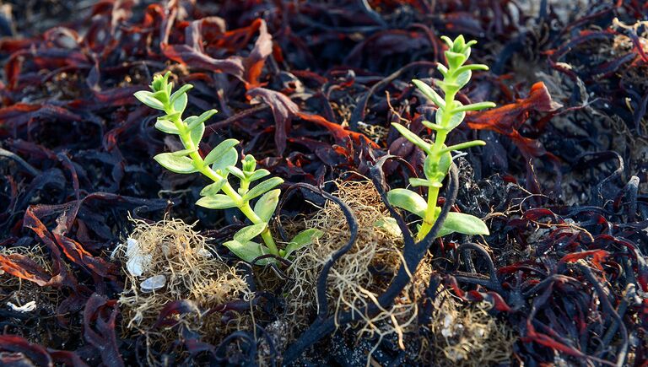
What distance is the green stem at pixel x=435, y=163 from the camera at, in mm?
Looks like 371mm.

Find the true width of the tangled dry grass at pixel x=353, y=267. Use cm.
Roughly 5.9cm.

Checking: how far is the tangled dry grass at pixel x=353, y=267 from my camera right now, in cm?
The depth is 38.6cm.

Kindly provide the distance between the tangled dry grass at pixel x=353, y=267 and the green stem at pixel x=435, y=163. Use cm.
5.6cm or so.

